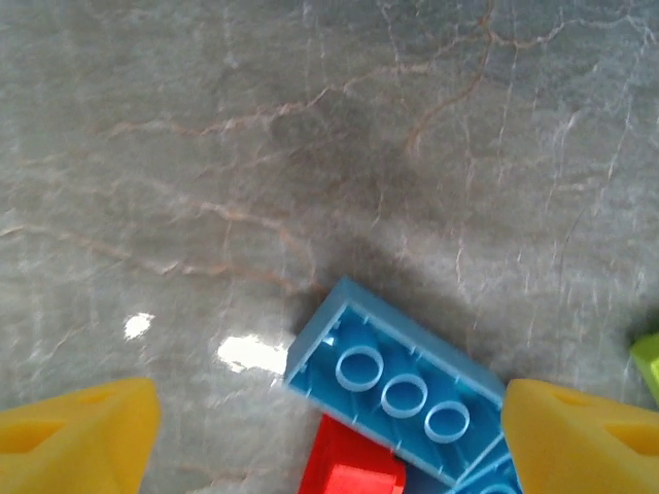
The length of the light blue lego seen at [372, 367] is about 2.6 inches.
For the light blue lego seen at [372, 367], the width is 1.4 inches.
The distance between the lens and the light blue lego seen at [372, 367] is 4.6 inches.
